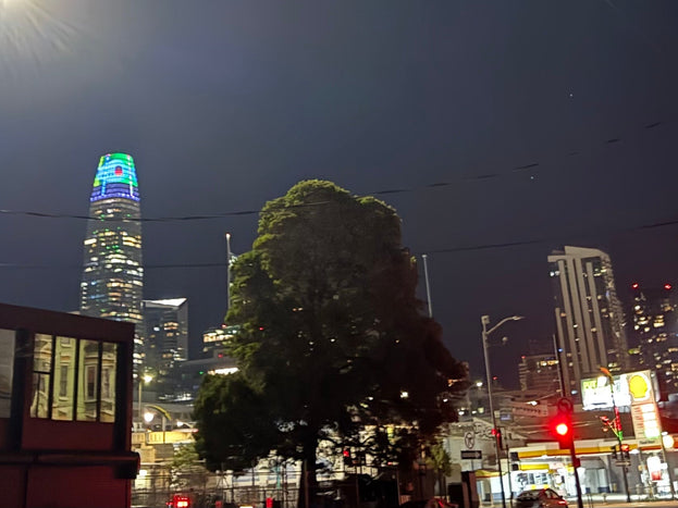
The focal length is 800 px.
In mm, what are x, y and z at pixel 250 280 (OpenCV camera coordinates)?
(-4016, 1185, 36328)

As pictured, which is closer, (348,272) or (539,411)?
(348,272)

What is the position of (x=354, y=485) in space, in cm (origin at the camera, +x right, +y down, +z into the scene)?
(64, 1008, 3507)

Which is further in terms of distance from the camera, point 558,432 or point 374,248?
point 374,248

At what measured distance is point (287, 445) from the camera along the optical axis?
3437 centimetres

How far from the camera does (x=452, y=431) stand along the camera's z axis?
63.0 meters

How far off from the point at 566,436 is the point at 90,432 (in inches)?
694

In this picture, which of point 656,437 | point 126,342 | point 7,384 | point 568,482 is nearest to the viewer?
point 7,384

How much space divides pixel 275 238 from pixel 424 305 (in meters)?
7.91

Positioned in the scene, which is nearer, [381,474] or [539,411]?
[381,474]

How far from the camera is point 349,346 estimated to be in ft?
116

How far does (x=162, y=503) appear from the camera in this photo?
4475 cm

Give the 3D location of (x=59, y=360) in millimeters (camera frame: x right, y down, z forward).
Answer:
(-10520, 4011, 29675)

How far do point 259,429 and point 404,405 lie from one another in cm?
653

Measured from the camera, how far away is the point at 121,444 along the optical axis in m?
31.2

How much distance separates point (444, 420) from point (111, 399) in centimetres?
1522

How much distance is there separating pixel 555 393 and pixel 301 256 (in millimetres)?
40649

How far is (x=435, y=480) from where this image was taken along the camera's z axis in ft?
154

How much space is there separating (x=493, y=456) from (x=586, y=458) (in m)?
21.4

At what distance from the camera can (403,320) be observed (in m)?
36.4

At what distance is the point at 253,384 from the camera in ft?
114

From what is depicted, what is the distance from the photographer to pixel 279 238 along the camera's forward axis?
36.2 m

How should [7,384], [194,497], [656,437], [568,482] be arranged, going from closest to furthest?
[7,384] < [194,497] < [656,437] < [568,482]
